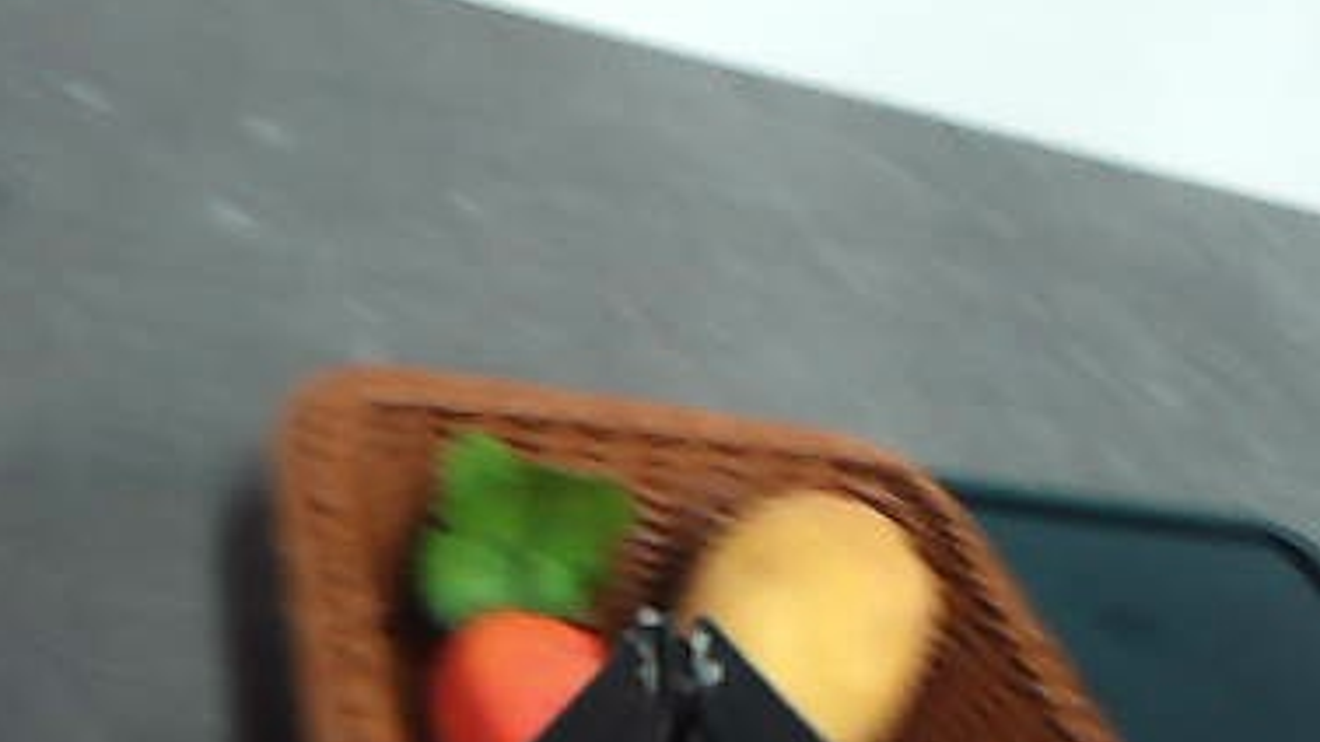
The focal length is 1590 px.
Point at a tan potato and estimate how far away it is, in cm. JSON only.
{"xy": [817, 586], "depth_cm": 37.3}
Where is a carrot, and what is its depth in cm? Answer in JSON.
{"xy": [505, 673], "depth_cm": 34.0}
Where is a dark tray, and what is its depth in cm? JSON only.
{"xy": [1248, 673], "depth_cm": 55.6}
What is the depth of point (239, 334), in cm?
49.2
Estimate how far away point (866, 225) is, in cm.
75.9
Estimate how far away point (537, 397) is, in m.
0.409
